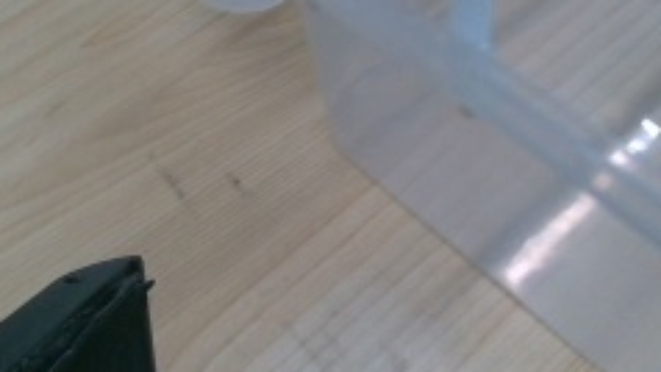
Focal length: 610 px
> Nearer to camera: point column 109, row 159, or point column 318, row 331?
Looks like point column 318, row 331.
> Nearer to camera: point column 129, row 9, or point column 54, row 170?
Looks like point column 54, row 170.
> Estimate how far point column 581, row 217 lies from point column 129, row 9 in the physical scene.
Just about 9.4 in.
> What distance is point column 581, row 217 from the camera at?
8.8 in.
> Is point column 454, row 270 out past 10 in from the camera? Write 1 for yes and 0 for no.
0
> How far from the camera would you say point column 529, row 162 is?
Somewhere near 9.4 in.
